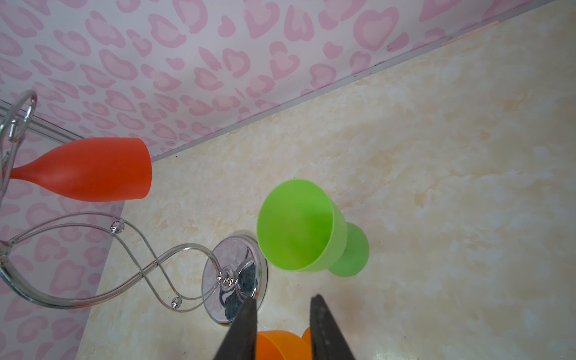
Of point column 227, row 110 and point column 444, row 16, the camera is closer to point column 444, row 16.
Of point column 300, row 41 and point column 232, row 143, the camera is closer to point column 300, row 41.
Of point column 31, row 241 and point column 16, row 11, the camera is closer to point column 16, row 11.
